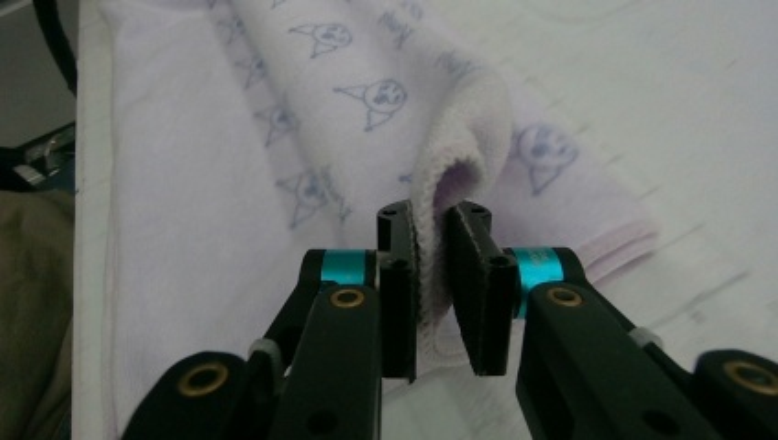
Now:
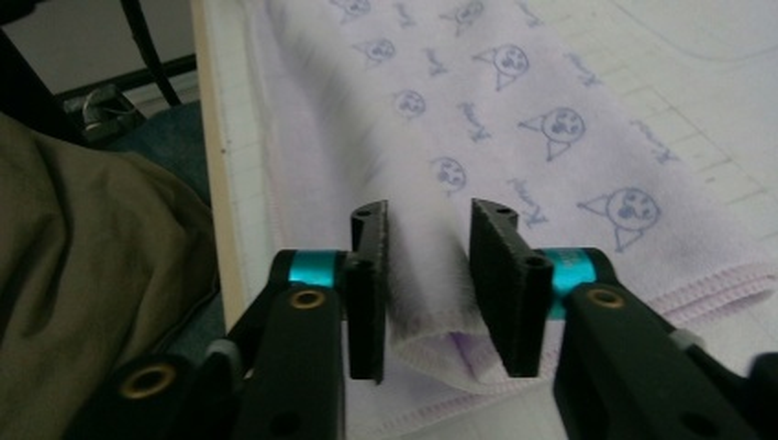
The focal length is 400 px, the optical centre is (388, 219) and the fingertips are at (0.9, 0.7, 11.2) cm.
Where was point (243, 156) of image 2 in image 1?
[94, 195]
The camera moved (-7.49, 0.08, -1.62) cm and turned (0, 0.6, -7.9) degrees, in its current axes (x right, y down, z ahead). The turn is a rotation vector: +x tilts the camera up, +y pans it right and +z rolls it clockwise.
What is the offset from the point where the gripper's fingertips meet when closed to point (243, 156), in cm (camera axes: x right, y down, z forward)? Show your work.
Match in image 1: (94, 195)
Lens distortion: small
Without the rotation = (94, 195) rotated by (0, -0.6, 7.9) degrees = (94, 154)
Disparity in x = 94 - 243 = -149 px
Pixels from centre = 94 - 388 = -294 px
Depth = (focal length · move right - pixels from centre · move ahead) / disparity = (400 · (-7.49) - (-294) · (-1.62)) / (-149) = (-2996 - 476.28) / (-149) = -3472.28 / (-149) = 23.3 cm
Right of the camera = (x - centre x) · depth / focal length = (243 - 388) · 23.3 / 400 = -8.4 cm
Down from the camera = (y - centre y) · depth / focal length = (156 - 219) · 23.3 / 400 = -3.7 cm
From the fingertips = (right, down, depth) - fingertips = (-8.4, -3.7, 23.3) - (0.9, 0.7, 11.2) = (-9.3, -4.4, 12.1) cm
Between the fingers? no
